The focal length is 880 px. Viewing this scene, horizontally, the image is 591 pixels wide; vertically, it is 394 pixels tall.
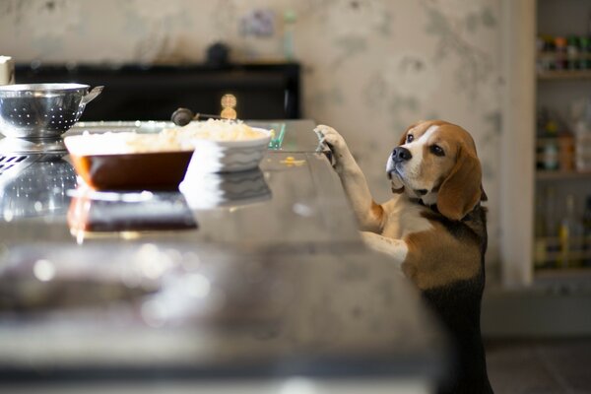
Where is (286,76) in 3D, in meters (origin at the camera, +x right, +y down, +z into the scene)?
(-0.04, -0.52, 3.78)

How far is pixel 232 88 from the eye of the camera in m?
3.73

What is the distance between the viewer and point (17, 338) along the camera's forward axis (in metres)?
0.64

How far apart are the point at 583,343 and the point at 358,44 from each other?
1677 millimetres

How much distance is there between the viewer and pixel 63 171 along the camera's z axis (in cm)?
148

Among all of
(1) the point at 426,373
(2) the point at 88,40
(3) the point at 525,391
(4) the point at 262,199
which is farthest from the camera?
(2) the point at 88,40

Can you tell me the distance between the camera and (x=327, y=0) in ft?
13.0

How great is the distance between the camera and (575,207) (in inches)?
162

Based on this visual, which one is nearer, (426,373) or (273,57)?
(426,373)

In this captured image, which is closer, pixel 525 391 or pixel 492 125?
pixel 525 391

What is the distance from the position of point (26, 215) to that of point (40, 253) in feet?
0.75

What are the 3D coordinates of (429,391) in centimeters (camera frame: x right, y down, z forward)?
(10, 15, 67)

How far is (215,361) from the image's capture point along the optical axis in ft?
1.99

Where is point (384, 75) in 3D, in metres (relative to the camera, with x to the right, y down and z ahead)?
(0.41, -0.56, 4.06)

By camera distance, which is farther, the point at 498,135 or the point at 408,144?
the point at 498,135

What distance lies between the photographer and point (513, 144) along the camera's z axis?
153 inches

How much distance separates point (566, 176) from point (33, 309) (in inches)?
137

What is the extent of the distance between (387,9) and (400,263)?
2464mm

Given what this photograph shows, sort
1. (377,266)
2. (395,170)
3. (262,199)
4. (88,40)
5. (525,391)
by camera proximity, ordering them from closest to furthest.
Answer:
1. (377,266)
2. (262,199)
3. (395,170)
4. (525,391)
5. (88,40)

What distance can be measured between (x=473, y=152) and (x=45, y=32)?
8.36 ft

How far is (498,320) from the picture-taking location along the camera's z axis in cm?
399

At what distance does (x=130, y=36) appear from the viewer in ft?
12.8

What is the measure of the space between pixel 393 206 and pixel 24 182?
3.03 ft
